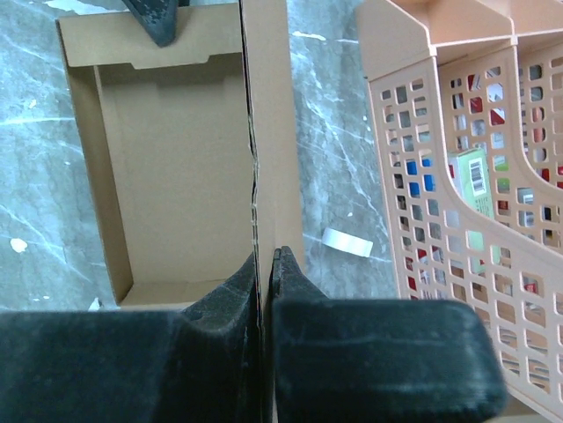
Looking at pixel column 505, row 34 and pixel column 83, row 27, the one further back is pixel column 505, row 34.
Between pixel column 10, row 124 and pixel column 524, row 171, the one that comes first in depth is pixel column 10, row 124.
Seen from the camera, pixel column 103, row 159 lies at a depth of 25 cm.
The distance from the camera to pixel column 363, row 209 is 34 cm.
